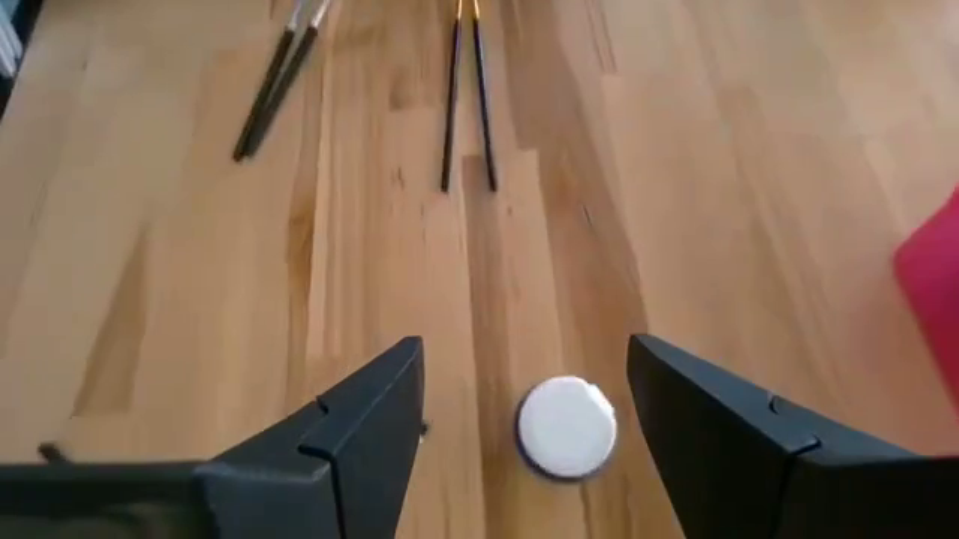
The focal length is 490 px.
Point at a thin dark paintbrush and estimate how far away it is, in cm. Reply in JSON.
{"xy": [457, 24], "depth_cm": 32.3}
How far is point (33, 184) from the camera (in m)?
0.307
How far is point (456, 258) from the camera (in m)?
0.264
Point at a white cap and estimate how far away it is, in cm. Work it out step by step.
Position in the image: (567, 413)
Opposite edges: (567, 376), (567, 478)
Size in the image = 478 - 376 = 102 px
Actual size ≈ 2.7 cm
Distance from the camera = focal length * actual size / size in the image = 490 * 2.7 / 102 = 13.0 cm
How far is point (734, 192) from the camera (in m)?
0.263
